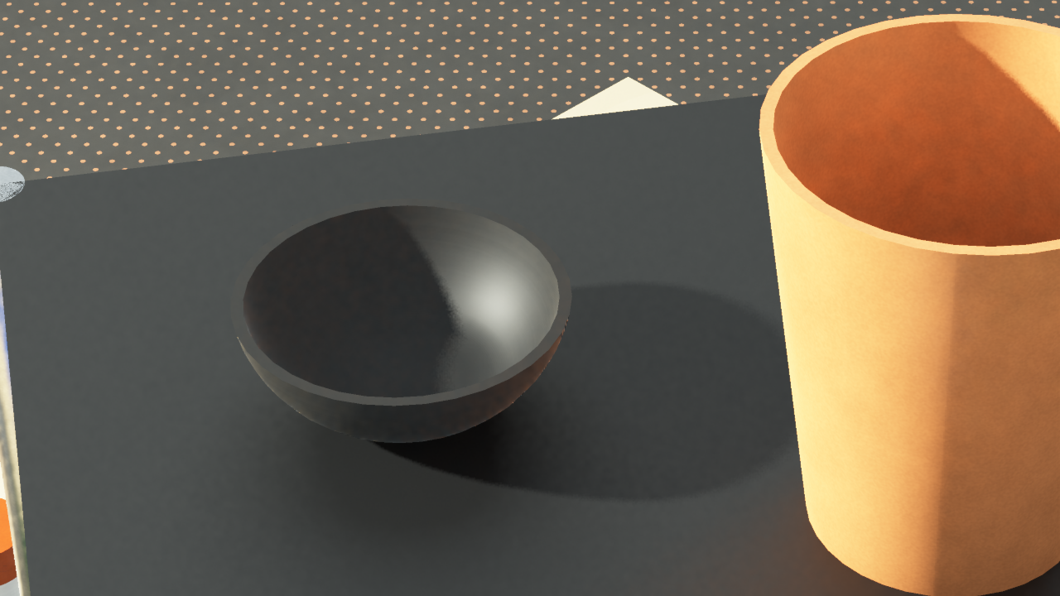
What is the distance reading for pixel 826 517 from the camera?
29.63 inches

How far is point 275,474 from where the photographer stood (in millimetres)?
785

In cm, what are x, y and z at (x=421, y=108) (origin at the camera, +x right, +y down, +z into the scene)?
(-8.9, -15.6, 272.9)

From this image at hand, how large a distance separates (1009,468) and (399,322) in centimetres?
17.5

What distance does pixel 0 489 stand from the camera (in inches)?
50.40

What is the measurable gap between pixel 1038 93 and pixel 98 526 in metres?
0.24

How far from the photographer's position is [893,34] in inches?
29.18

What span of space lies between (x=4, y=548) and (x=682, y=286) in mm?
295

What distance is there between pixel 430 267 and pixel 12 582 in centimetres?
28.0

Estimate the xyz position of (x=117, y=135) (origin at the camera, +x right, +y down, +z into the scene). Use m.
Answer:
(-0.337, -0.133, 2.705)

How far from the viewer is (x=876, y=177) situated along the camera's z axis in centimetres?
75.7

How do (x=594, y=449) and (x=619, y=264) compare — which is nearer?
(x=594, y=449)

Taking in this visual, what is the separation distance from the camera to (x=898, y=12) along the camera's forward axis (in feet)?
9.30

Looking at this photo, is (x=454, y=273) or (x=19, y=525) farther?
(x=19, y=525)

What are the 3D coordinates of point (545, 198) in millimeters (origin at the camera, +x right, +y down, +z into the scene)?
(4, -26, 872)

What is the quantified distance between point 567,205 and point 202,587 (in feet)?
0.56

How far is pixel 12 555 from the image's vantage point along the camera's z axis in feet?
3.42

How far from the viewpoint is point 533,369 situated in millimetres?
775

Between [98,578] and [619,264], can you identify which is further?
[619,264]

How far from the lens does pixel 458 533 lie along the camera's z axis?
0.77 metres

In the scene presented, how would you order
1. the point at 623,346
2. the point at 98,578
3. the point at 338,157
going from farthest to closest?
the point at 338,157 → the point at 623,346 → the point at 98,578

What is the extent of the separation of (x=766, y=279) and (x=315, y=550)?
0.489 ft

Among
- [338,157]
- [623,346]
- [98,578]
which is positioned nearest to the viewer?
[98,578]
